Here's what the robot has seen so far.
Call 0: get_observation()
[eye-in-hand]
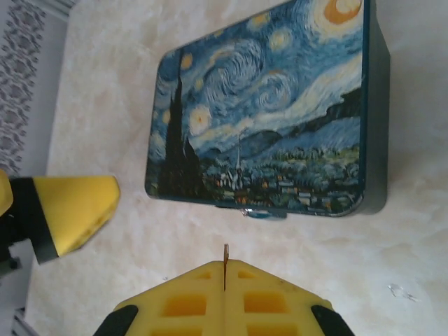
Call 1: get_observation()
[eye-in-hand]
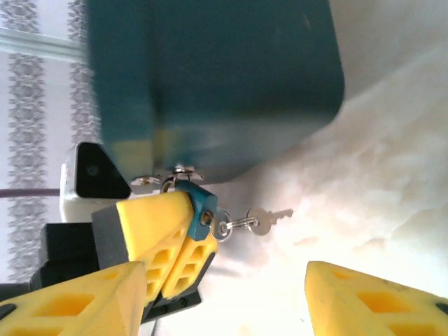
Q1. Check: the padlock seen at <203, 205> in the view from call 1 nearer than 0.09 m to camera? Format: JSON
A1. {"result": false}

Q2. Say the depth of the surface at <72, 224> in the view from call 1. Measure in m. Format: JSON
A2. {"result_m": 0.170}

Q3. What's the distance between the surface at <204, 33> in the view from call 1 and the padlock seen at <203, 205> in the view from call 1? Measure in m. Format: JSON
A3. {"result_m": 0.081}

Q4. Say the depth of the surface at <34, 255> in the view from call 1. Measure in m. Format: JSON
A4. {"result_m": 0.645}

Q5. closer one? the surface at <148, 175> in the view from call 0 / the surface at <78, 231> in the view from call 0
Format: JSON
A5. {"result": "surface at <78, 231> in the view from call 0"}

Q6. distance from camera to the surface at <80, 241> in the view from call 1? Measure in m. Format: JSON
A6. {"result_m": 0.167}

